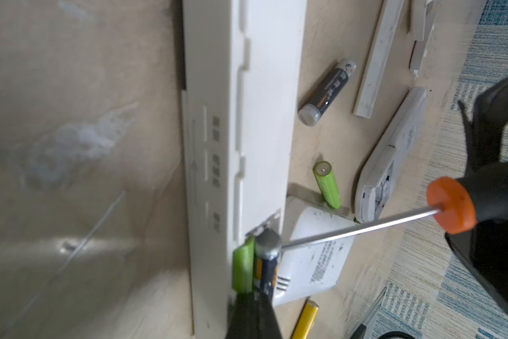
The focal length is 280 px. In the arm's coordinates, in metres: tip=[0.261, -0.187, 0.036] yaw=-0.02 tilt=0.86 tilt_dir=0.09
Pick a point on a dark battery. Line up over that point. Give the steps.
Dark battery: at (267, 261)
Spot straight below the gripper: (201, 271)
Gap right in the image ≈ 0.003 m
Gap up in the image ≈ 0.021 m
Image right, in the arm's axes = (cos(yaw), sin(yaw)) = (cos(-0.02), sin(-0.02)) = (1.000, -0.020)
Image up, in the arm's axes = (-sin(yaw), cos(yaw)) = (0.020, 1.000)
Move = gap right · image right + gap up · image up = 0.003 · (1.000, -0.020) + 0.021 · (0.020, 1.000) = (0.003, 0.021) m
New position = tip + move = (0.261, -0.187) + (0.003, 0.021) = (0.264, -0.166) m
Length of the move = √(0.003² + 0.021²) = 0.021 m
Already lined up (within 0.02 m)? 0.021 ≥ 0.02, so no
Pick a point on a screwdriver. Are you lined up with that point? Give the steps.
Screwdriver: at (471, 204)
Spot straight below the gripper: (201, 271)
Gap right in the image ≈ 0.058 m
Gap up in the image ≈ 0.032 m
Image right, in the arm's axes = (cos(yaw), sin(yaw)) = (cos(-0.02), sin(-0.02)) = (1.000, -0.020)
Image up, in the arm's axes = (-sin(yaw), cos(yaw)) = (0.020, 1.000)
Move = gap right · image right + gap up · image up = 0.058 · (1.000, -0.020) + 0.032 · (0.020, 1.000) = (0.059, 0.031) m
New position = tip + move = (0.261, -0.187) + (0.059, 0.031) = (0.320, -0.156) m
Length of the move = √(0.059² + 0.031²) = 0.067 m
Lined up (within 0.02 m)? 0.067 ≥ 0.02, so no
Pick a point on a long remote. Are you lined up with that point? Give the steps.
Long remote: at (248, 62)
Spot straight below the gripper: (201, 271)
Gap right in the image ≈ -0.002 m
Gap up in the image ≈ 0.076 m
Image right, in the arm's axes = (cos(yaw), sin(yaw)) = (cos(-0.02), sin(-0.02)) = (1.000, -0.020)
Image up, in the arm's axes = (-sin(yaw), cos(yaw)) = (0.020, 1.000)
Move = gap right · image right + gap up · image up = -0.002 · (1.000, -0.020) + 0.076 · (0.020, 1.000) = (0.000, 0.076) m
New position = tip + move = (0.261, -0.187) + (0.000, 0.076) = (0.261, -0.111) m
Length of the move = √(0.000² + 0.076²) = 0.076 m
Lined up (within 0.02 m)? 0.076 ≥ 0.02, so no
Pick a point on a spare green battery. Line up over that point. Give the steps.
Spare green battery: at (326, 185)
Spot straight below the gripper: (201, 271)
Gap right in the image ≈ 0.089 m
Gap up in the image ≈ 0.003 m
Image right, in the arm's axes = (cos(yaw), sin(yaw)) = (cos(-0.02), sin(-0.02)) = (1.000, -0.020)
Image up, in the arm's axes = (-sin(yaw), cos(yaw)) = (0.020, 1.000)
Move = gap right · image right + gap up · image up = 0.089 · (1.000, -0.020) + 0.003 · (0.020, 1.000) = (0.089, 0.001) m
New position = tip + move = (0.261, -0.187) + (0.089, 0.001) = (0.350, -0.186) m
Length of the move = √(0.089² + 0.001²) = 0.089 m
Already lined up (within 0.02 m)? 0.089 ≥ 0.02, so no
